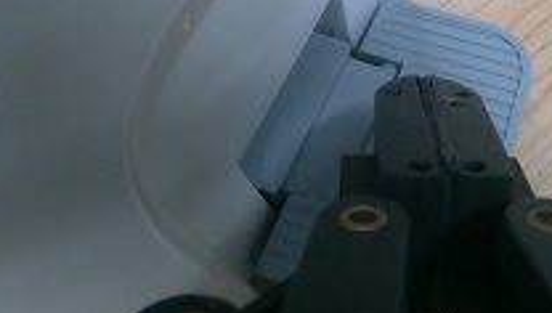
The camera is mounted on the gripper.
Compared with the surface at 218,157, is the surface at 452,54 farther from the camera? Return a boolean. true
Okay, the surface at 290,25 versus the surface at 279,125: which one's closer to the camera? the surface at 290,25
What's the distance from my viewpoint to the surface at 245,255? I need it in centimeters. approximately 9.9 centimeters
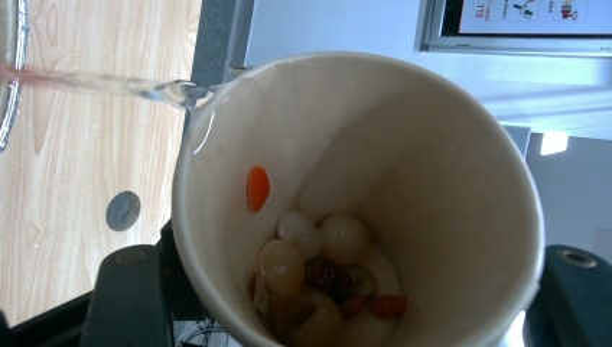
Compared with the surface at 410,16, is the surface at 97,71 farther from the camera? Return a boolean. false
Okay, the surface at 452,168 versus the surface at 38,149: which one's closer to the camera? the surface at 452,168
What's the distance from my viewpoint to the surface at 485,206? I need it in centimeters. approximately 8.1 centimeters
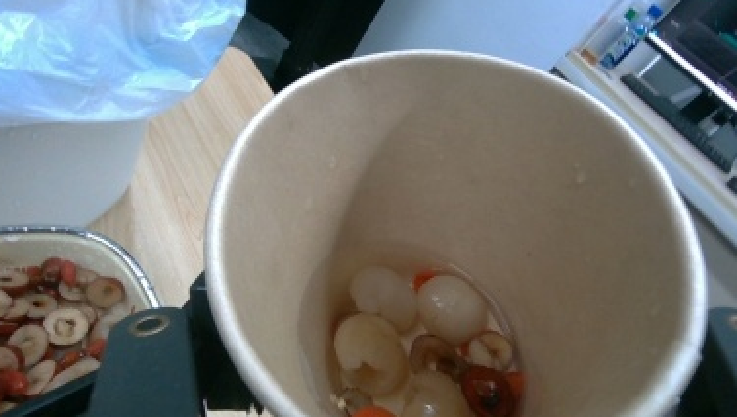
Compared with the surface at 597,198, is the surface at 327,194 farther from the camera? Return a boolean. true
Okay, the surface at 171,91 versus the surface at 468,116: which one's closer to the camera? the surface at 468,116
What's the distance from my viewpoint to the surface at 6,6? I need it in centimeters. approximately 16.9 centimeters
